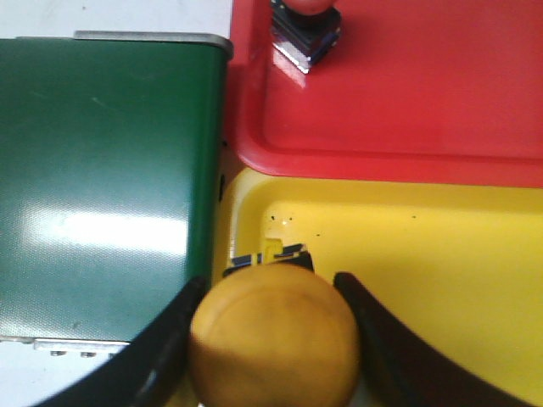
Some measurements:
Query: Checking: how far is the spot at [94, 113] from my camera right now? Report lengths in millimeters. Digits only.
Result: 213
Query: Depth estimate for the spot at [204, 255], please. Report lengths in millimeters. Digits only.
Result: 205
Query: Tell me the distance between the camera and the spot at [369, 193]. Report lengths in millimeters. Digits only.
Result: 253
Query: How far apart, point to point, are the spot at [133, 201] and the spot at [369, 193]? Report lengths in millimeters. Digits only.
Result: 136
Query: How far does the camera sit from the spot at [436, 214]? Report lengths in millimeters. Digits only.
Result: 264
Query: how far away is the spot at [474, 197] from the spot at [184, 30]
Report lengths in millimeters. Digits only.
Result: 217
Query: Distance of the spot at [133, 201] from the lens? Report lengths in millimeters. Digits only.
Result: 206
